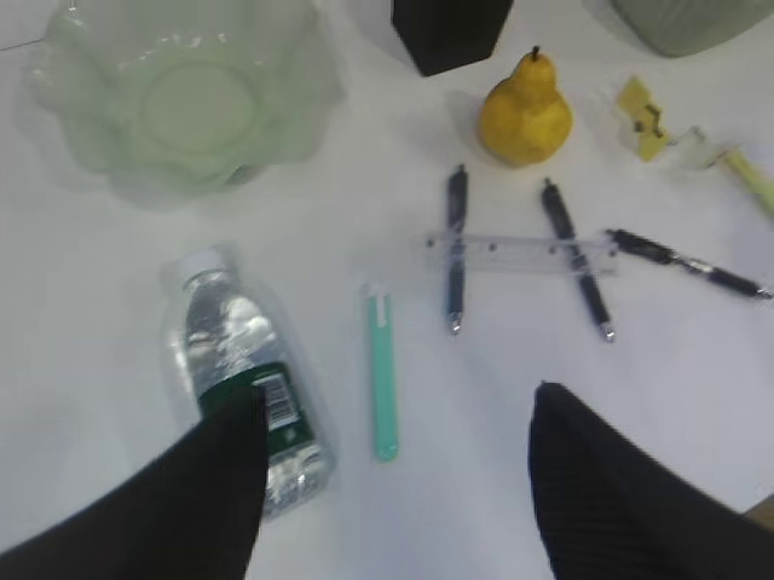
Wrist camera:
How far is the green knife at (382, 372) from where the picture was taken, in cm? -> 42.4 cm
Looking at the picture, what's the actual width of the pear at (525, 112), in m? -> 0.073 m
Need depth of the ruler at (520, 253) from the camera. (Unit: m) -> 0.476 m
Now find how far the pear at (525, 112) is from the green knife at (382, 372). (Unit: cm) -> 22.8 cm
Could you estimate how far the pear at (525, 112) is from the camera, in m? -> 0.463 m
